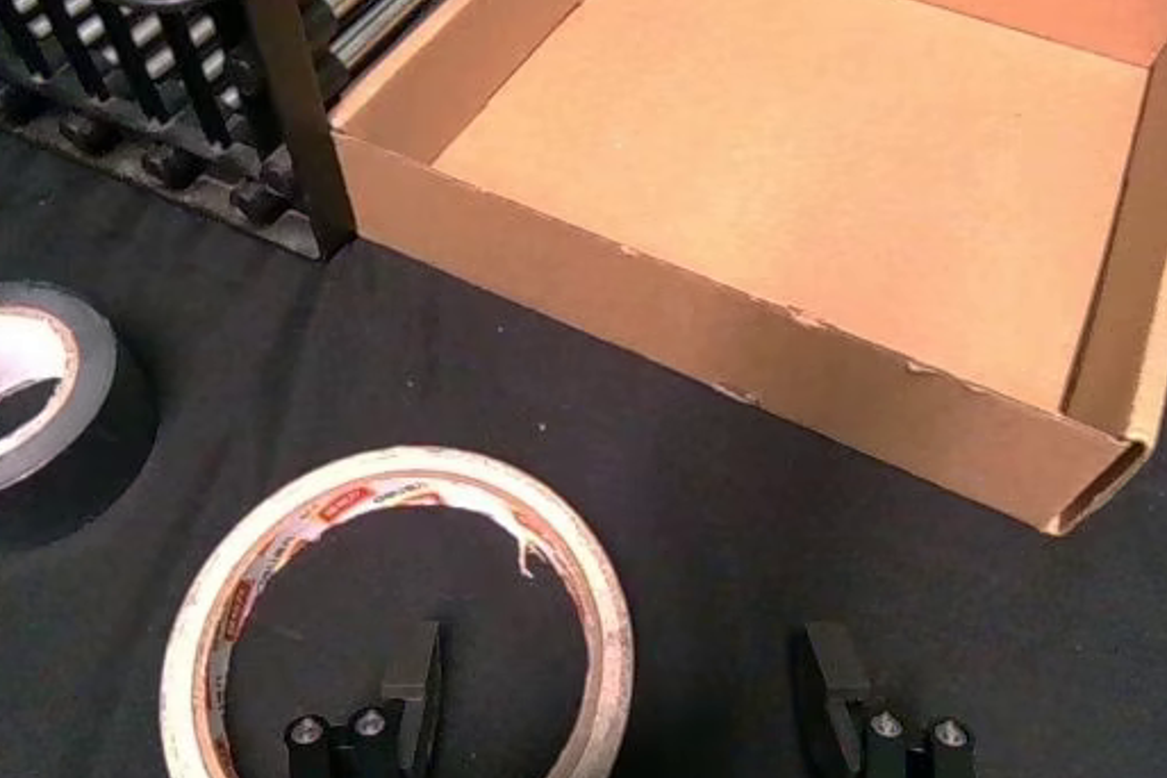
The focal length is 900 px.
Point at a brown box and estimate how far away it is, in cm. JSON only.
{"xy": [719, 335], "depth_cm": 20.9}
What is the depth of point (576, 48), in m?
0.305
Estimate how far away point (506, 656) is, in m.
0.185
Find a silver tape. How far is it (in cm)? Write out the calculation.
Pixel: (96, 442)
Endpoints: (7, 280), (7, 551)
Span in the image = 551 - 280 = 271 px
Real span ≈ 6.3 cm
Depth = focal length × real span / span in the image = 900 × 6.3 / 271 = 20.9 cm
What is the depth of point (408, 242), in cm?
24.2
